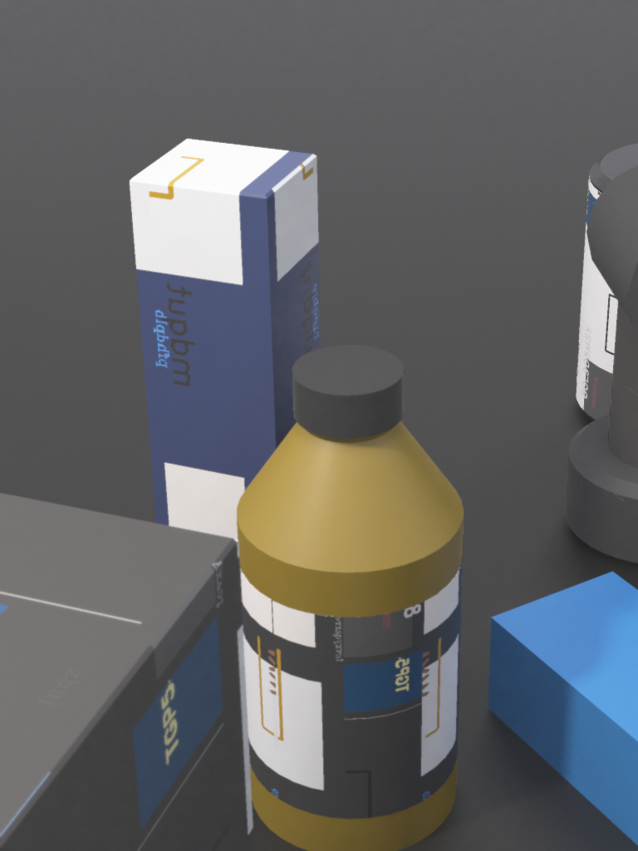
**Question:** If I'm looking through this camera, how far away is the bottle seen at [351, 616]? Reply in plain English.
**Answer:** Maybe 17.6 in.

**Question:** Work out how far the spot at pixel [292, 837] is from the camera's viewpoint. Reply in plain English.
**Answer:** 19.4 in.

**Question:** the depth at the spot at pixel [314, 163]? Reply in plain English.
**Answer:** Close to 19.0 in.

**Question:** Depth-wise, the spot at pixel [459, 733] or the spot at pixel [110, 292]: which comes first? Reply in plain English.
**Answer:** Going with the spot at pixel [459, 733].

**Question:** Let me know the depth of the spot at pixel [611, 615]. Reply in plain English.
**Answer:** Close to 20.9 in.

